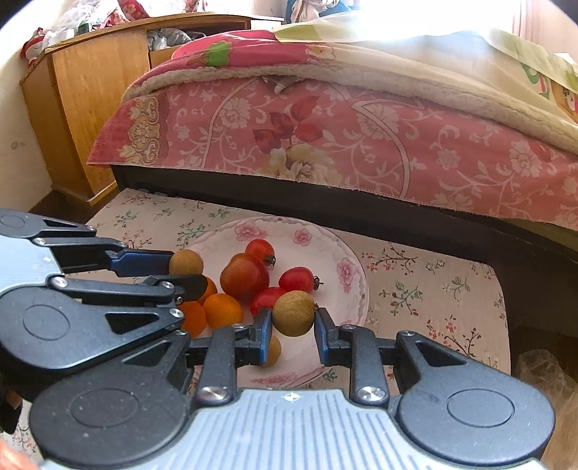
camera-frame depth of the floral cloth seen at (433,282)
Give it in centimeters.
24.9 cm
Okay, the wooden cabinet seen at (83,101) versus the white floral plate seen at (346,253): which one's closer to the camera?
the white floral plate
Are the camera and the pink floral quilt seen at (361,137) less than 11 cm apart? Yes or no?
no
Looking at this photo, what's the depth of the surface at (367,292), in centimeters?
20.8 cm
